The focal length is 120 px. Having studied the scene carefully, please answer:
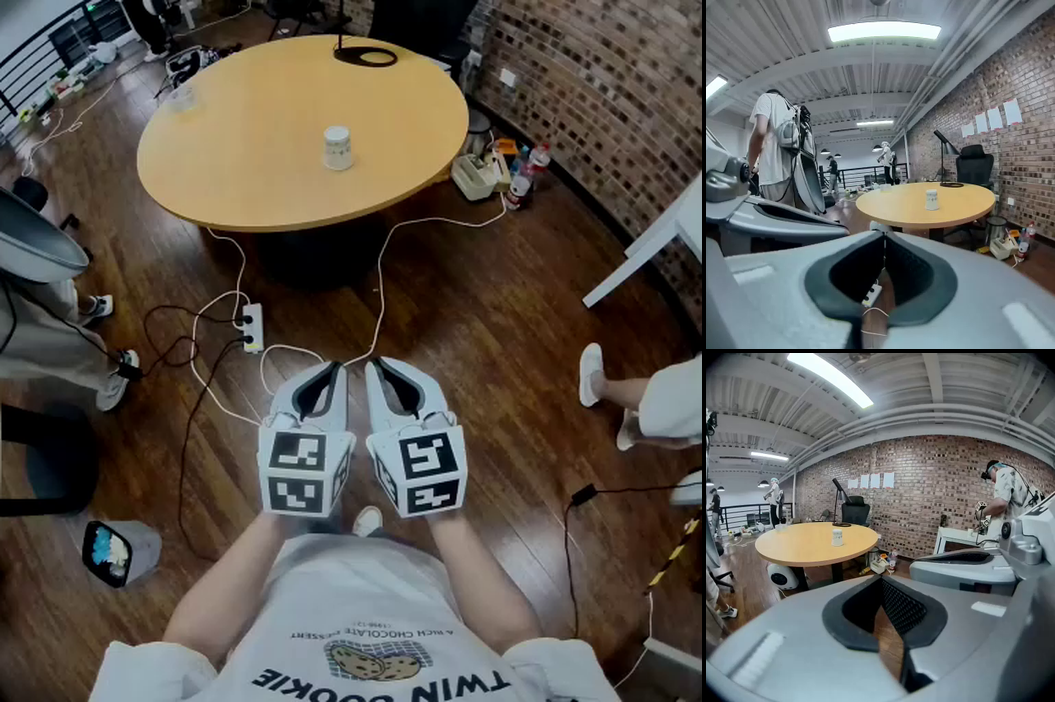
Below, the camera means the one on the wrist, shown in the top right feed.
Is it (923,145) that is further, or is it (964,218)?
(923,145)

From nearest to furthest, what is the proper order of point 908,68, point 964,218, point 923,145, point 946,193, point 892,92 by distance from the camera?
point 964,218 < point 946,193 < point 908,68 < point 892,92 < point 923,145

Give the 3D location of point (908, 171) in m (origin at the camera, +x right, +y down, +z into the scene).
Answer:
(1.214, -0.124, 5.386)

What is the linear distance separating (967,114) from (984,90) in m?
0.545

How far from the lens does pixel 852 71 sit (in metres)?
2.190

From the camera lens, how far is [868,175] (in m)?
4.948

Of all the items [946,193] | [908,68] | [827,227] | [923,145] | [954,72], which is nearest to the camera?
[827,227]

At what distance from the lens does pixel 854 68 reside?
6.940ft

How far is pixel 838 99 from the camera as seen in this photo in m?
3.092

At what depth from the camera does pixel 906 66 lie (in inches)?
83.27

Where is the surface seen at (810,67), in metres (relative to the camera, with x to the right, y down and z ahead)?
(-1.186, -1.768, 1.509)

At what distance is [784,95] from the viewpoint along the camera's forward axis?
96.97 inches

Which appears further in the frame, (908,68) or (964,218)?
(908,68)

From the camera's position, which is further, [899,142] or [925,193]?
[899,142]

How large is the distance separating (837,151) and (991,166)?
16.395 ft

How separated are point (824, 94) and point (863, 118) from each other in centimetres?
200.2

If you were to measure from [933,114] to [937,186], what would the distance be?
279.6 cm

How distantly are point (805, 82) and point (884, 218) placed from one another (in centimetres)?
337.8

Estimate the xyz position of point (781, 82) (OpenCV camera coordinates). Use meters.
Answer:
(-2.276, -2.058, 1.990)

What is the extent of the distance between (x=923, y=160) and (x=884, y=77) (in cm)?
281.4

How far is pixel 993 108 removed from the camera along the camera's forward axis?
4.128 feet

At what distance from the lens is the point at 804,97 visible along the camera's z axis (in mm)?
2816

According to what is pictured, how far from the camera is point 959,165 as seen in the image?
5.150 ft
